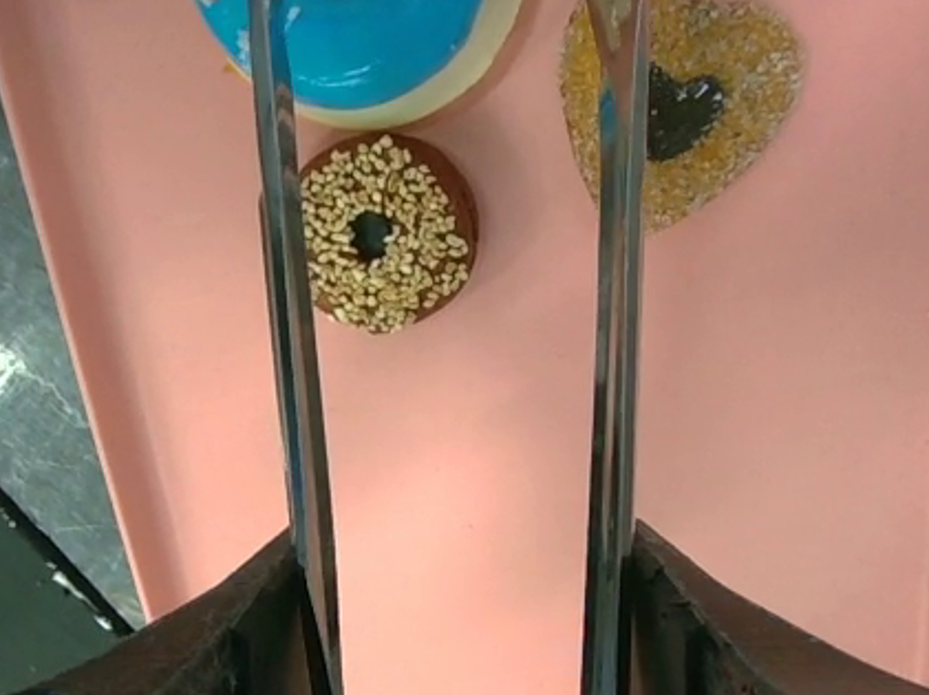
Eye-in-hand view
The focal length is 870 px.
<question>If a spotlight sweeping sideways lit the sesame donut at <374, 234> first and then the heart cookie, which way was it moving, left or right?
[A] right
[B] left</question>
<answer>A</answer>
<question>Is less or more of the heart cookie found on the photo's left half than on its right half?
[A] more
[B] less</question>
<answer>B</answer>
